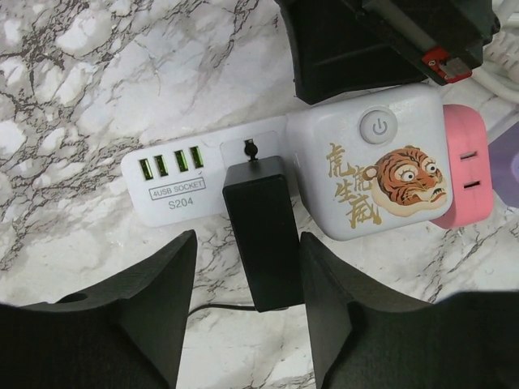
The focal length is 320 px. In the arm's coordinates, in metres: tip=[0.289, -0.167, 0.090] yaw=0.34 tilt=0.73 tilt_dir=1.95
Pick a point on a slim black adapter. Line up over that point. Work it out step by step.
Slim black adapter: at (256, 196)
Where the gripper would land: (247, 238)
Gap right in the picture: about 0.004 m
Gap up in the picture: about 0.021 m
Picture right, in the arm's axes = (cos(yaw), sin(yaw)) = (cos(0.34), sin(0.34)) = (0.943, 0.333)
Picture up, in the arm's axes = (-sin(yaw), cos(yaw)) = (-0.333, 0.943)
Move = gap right * picture right + gap up * picture up = 0.004 * (0.943, 0.333) + 0.021 * (-0.333, 0.943) = (-0.003, 0.021) m
Target = tip + move = (0.289, -0.167) + (-0.003, 0.021) = (0.286, -0.146) m
Length of the move = sqrt((-0.003)^2 + 0.021^2) = 0.021 m
Lined up before moving (within 0.02 m)? 0.021 >= 0.02, so no
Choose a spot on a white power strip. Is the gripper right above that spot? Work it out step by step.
White power strip: at (175, 178)
Where the gripper would land: (247, 238)
Gap right in the picture: about -0.056 m
Gap up in the picture: about 0.023 m
Picture right, in the arm's axes = (cos(yaw), sin(yaw)) = (cos(0.34), sin(0.34)) = (0.943, 0.333)
Picture up, in the arm's axes = (-sin(yaw), cos(yaw)) = (-0.333, 0.943)
Move = gap right * picture right + gap up * picture up = -0.056 * (0.943, 0.333) + 0.023 * (-0.333, 0.943) = (-0.060, 0.003) m
Target = tip + move = (0.289, -0.167) + (-0.060, 0.003) = (0.229, -0.164) m
Length of the move = sqrt((-0.060)^2 + 0.003^2) = 0.060 m
Lined up (within 0.02 m)? 0.060 >= 0.02, so no
